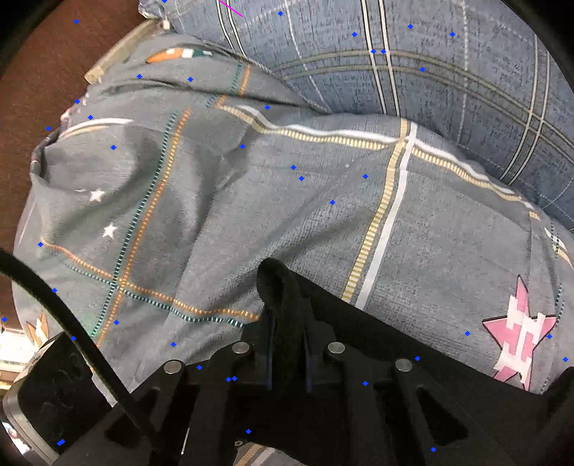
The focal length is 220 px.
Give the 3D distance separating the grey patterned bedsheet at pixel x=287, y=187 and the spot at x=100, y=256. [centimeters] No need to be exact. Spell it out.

nineteen centimetres

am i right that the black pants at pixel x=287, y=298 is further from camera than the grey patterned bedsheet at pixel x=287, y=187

no

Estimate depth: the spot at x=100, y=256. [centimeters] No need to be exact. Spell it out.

sixteen centimetres

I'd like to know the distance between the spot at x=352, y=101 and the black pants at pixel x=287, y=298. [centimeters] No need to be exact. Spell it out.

twenty-two centimetres

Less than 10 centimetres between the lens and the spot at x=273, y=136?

no

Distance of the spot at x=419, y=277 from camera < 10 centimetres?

no

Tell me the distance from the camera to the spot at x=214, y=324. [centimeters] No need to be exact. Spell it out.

seventeen centimetres

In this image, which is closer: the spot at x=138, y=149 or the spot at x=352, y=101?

the spot at x=138, y=149

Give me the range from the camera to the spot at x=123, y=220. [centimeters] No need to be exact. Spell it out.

seventeen centimetres

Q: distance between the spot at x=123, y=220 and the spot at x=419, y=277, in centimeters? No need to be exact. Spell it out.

twenty-five centimetres

